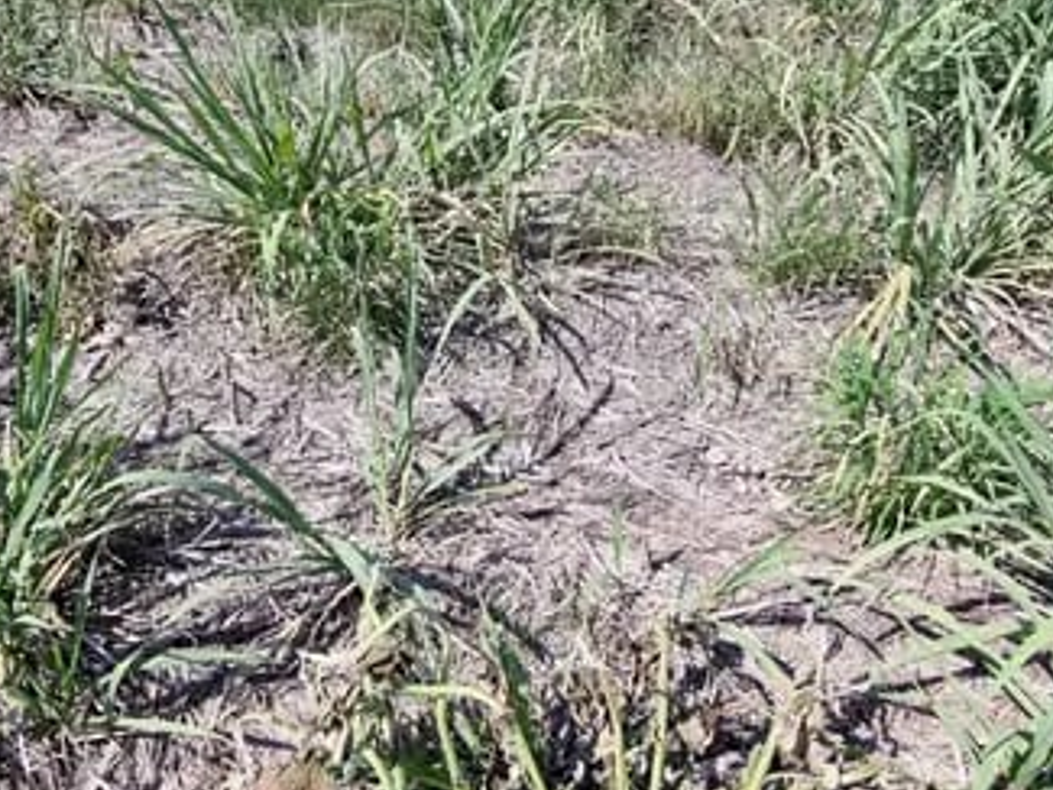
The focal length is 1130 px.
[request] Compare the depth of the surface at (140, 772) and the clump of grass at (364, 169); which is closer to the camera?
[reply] surface at (140, 772)
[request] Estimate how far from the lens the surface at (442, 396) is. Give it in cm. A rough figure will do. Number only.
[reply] 206
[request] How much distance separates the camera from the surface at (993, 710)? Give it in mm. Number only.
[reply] 1595
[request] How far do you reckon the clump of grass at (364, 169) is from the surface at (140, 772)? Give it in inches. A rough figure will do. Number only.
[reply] 46
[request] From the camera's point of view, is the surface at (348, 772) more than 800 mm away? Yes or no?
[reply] yes
